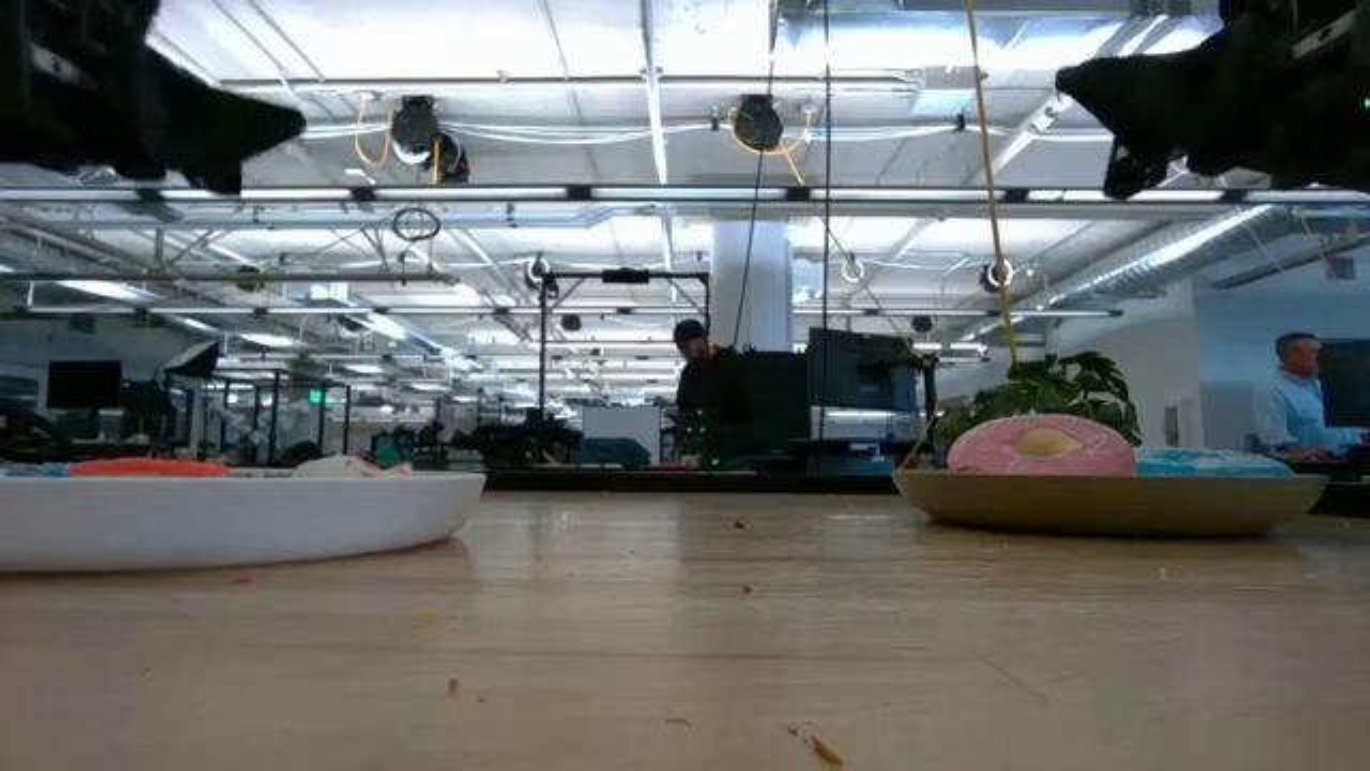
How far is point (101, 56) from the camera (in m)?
0.342
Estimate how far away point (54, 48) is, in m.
0.345
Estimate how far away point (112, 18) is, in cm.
37.4
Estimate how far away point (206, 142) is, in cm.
36.7
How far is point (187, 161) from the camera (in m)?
0.390
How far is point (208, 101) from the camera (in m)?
0.368
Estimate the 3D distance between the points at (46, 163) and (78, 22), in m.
0.079
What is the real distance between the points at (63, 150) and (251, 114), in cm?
9.5
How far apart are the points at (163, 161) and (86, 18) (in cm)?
7.8
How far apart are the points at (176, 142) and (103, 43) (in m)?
0.076
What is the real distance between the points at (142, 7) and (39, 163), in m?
0.103
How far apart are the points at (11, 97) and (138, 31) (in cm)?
13.6
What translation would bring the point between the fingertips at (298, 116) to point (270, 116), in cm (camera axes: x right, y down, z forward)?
-1.0, 0.3, -0.9
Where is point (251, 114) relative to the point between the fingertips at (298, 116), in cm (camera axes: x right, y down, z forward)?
-1.9, 0.3, -1.2
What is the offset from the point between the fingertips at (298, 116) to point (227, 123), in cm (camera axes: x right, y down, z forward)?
-2.9, 0.9, -1.5
